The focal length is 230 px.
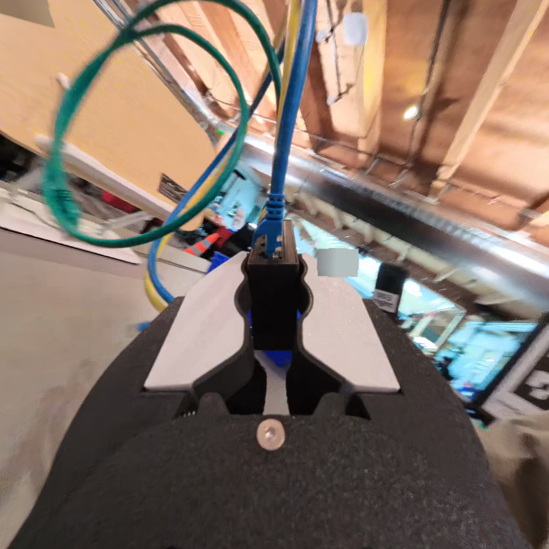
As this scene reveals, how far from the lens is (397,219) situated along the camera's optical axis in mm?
4075

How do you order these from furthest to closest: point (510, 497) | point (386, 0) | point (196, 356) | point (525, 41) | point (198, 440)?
point (386, 0)
point (525, 41)
point (510, 497)
point (196, 356)
point (198, 440)

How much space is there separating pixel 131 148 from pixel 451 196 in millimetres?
4718

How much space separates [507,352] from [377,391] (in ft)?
21.68

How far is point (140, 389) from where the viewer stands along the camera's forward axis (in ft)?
0.20

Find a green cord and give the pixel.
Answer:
(242, 124)

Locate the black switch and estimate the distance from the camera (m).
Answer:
(273, 300), 0.111 m

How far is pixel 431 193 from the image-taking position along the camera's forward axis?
3656 millimetres

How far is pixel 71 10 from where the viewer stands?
295 millimetres

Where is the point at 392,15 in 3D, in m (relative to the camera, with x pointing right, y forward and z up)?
(1.159, 2.269, 2.548)

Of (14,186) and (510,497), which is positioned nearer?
(510,497)

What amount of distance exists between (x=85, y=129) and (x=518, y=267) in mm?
4853

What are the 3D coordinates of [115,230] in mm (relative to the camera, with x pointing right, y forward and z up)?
(-397, 576, 111)

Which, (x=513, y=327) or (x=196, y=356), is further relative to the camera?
(x=513, y=327)

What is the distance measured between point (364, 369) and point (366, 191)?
14.435 feet

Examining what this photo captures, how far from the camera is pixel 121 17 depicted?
12.776 ft

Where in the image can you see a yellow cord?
(291, 44)

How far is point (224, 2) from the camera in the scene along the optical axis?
0.424ft

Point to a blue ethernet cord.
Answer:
[272,220]

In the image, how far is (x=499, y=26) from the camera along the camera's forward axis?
1.91m

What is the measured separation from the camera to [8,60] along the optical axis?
24.8 cm
